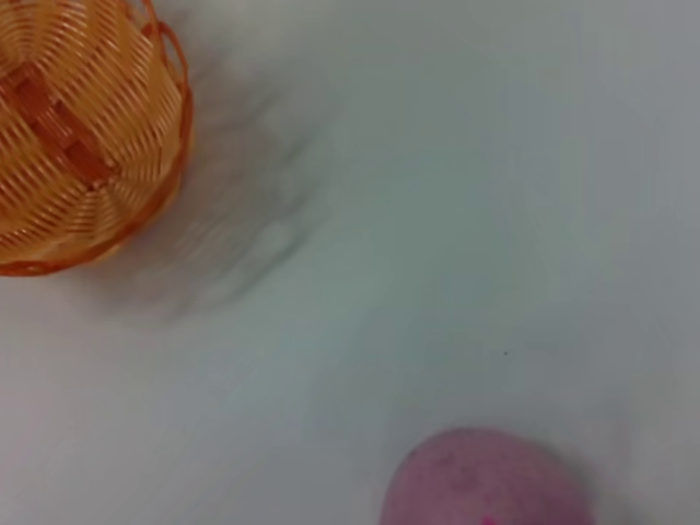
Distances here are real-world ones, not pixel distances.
<question>Determine the distance from the point at <337, 359> to the point at <661, 162>.</question>
<answer>0.142 metres.</answer>
<question>Which object has the greater depth, the point at <350, 91> or the point at <337, 359>?</question>
<answer>The point at <350, 91>.</answer>
<question>How long would a straight line from the point at <563, 67> to the point at <350, 91> be?</question>
<answer>0.087 metres.</answer>
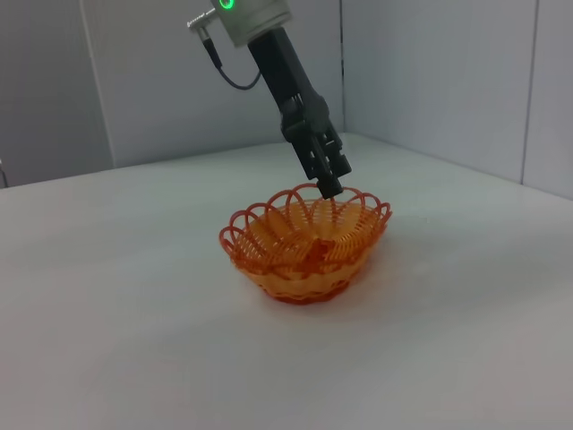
<question>Determine the distance from the point at <462, 314> to the point at <369, 262>.</question>
<answer>0.105 metres.</answer>
<question>Which object has the greater depth, the point at <127, 219> or the point at <462, 314>?</question>
<answer>The point at <127, 219>.</answer>
<question>How long would a straight line from the point at <419, 241> to the point at <529, 360> be?</question>
<answer>0.186 metres.</answer>
